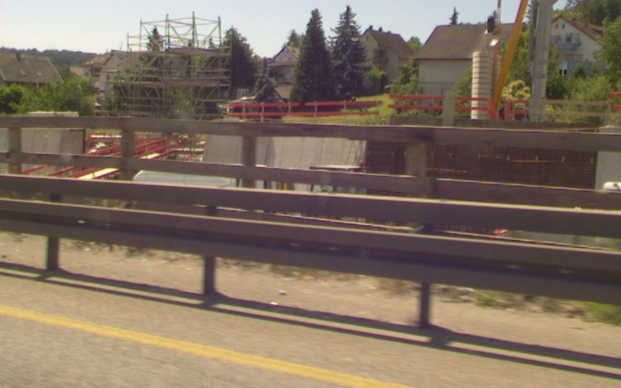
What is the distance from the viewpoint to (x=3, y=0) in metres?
14.9

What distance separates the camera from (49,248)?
24.9ft

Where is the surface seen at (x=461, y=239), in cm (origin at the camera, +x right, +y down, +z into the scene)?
(137, 38, 700)

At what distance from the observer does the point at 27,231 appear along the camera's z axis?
7.32m

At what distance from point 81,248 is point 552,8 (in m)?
36.5

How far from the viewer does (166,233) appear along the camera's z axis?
6483mm

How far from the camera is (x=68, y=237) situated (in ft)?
23.1

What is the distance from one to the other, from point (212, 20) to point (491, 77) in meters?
19.1

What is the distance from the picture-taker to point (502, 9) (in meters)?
41.3

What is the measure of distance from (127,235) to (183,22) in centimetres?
4615

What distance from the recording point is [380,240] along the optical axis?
24.2ft

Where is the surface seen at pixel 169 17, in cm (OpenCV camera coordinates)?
(-934, -1131, 4958)

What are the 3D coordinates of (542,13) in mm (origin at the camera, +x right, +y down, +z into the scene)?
(12404, -9271, 39954)

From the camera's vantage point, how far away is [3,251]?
27.8 ft

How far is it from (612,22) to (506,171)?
1388 inches

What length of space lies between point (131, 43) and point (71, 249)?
4427cm

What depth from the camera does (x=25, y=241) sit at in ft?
29.2
